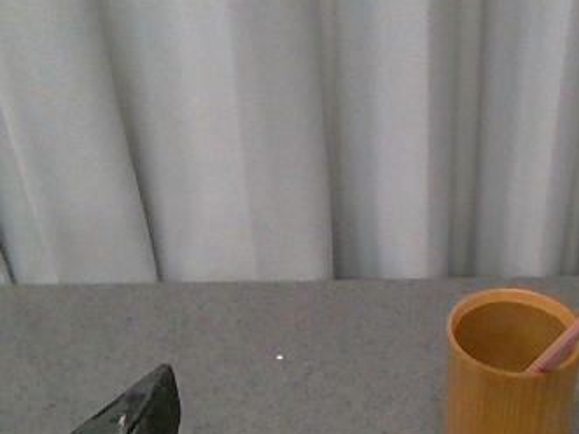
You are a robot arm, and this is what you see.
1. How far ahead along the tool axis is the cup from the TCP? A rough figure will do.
216 millimeters
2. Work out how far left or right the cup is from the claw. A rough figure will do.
right by 57 millimeters
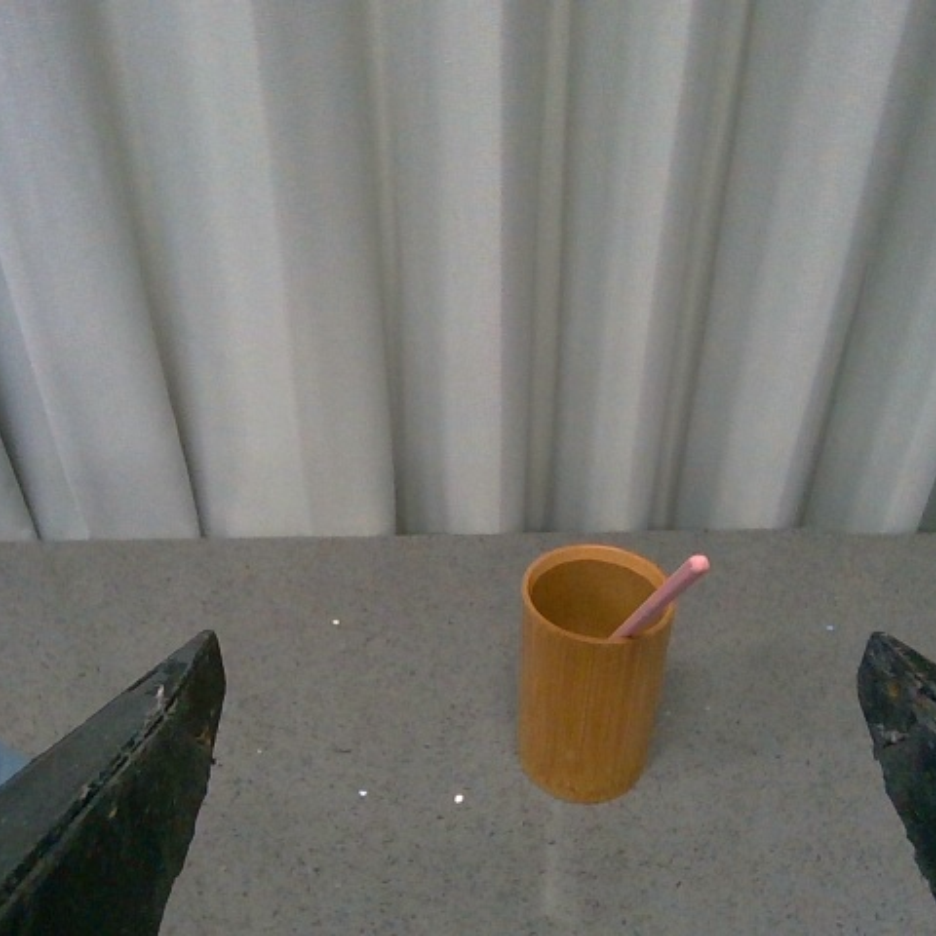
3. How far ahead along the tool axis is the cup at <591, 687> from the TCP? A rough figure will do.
215 millimeters
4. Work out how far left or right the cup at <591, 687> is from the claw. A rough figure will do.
right by 58 millimeters
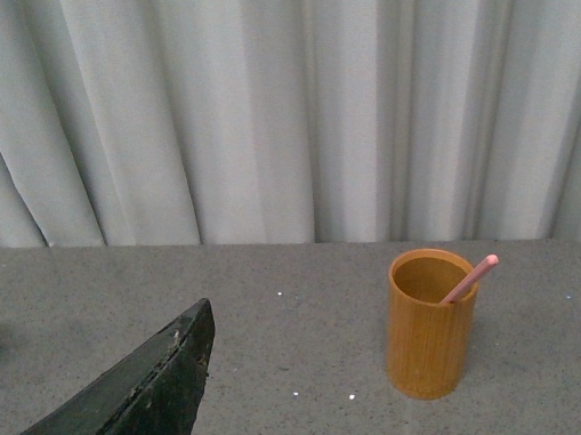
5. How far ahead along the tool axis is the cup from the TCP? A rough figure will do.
216 millimeters
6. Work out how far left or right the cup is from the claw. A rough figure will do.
right by 57 millimeters
